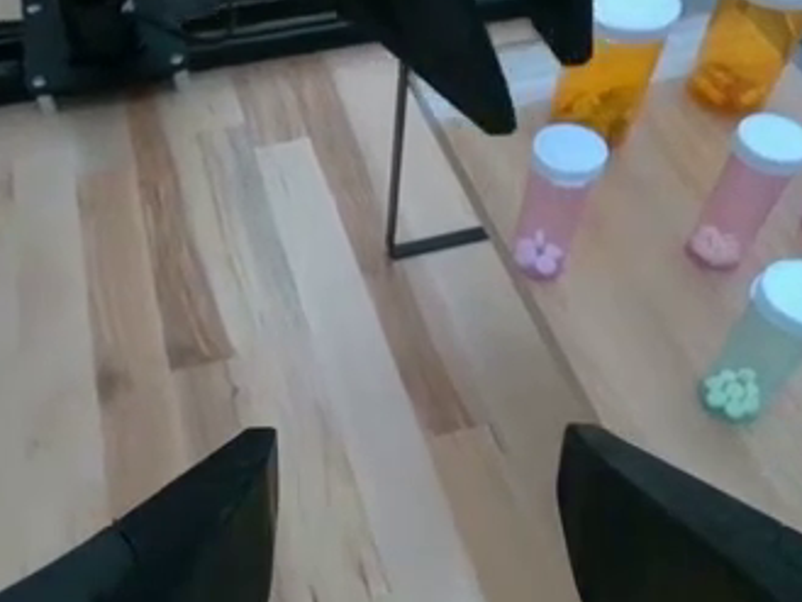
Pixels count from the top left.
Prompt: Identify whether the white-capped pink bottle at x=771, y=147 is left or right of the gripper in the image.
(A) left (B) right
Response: B

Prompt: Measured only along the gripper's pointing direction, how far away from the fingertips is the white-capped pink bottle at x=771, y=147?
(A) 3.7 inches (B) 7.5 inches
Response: B

